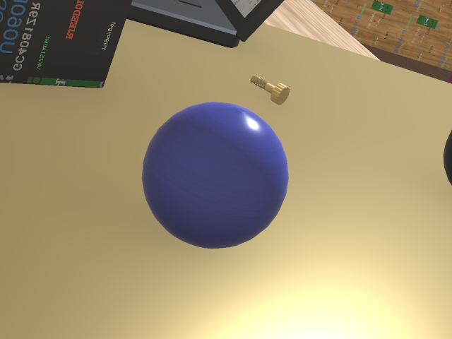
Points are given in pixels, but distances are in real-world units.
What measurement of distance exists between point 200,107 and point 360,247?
117 millimetres

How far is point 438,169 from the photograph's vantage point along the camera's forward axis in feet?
2.055

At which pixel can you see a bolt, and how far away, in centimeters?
(275, 92), 62.4 centimeters

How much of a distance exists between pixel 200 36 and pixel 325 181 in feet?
0.636

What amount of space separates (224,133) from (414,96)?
1.309ft

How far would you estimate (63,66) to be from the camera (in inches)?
20.57

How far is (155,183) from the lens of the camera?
399 millimetres

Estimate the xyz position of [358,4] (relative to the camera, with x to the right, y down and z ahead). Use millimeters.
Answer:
(483, -602, 3912)

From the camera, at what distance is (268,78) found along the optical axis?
0.674m

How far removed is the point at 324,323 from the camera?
400 mm

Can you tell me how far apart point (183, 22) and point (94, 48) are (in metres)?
0.168

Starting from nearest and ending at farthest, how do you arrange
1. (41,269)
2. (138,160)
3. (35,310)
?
(35,310), (41,269), (138,160)

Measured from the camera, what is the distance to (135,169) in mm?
468

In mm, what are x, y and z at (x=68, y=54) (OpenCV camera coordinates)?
(-76, -56, 521)

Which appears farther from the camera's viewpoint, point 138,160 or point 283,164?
point 138,160

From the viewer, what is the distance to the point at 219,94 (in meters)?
0.609

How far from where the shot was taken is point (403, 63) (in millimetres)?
3928
